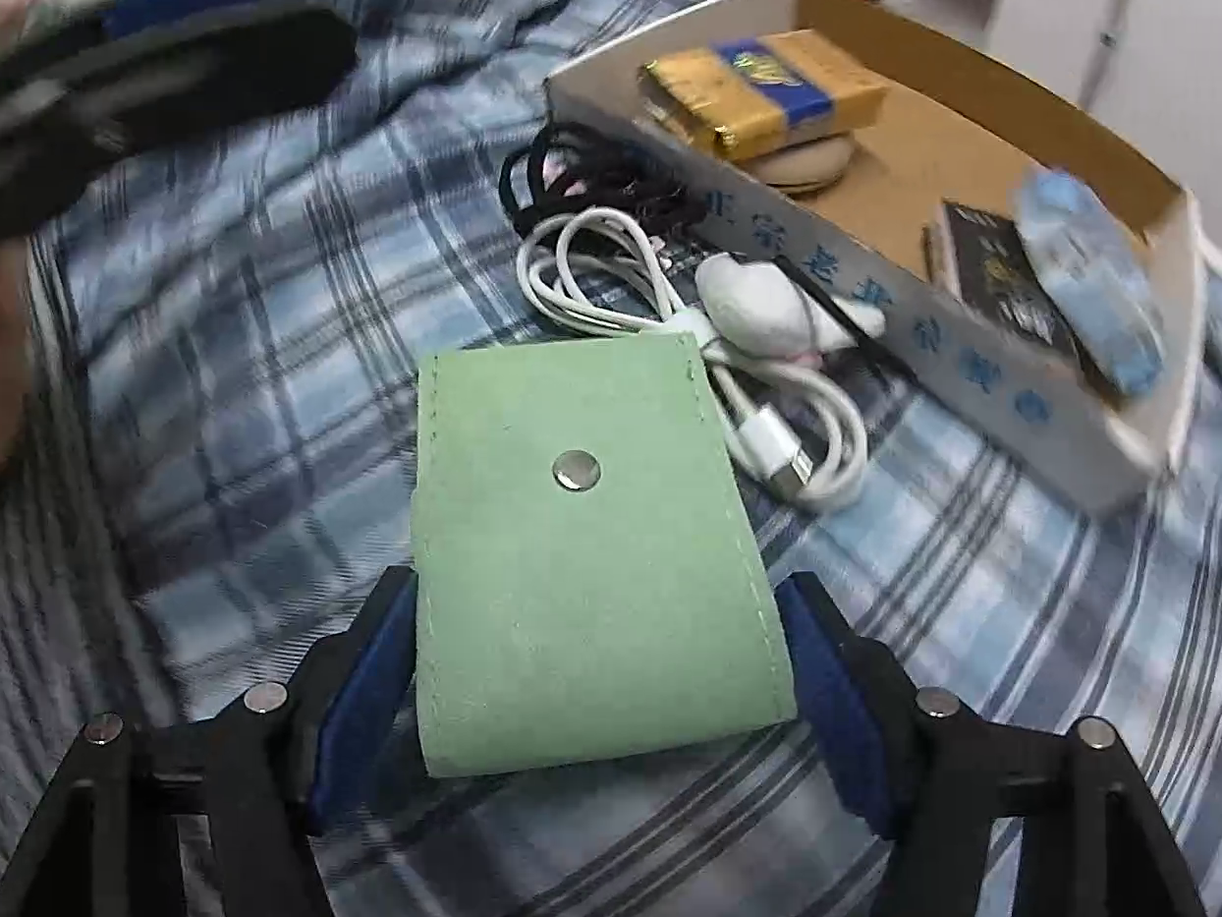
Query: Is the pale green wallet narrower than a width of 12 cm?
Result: Yes
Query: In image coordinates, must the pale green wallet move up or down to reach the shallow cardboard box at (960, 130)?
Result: Up
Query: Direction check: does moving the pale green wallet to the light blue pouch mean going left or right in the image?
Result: Right
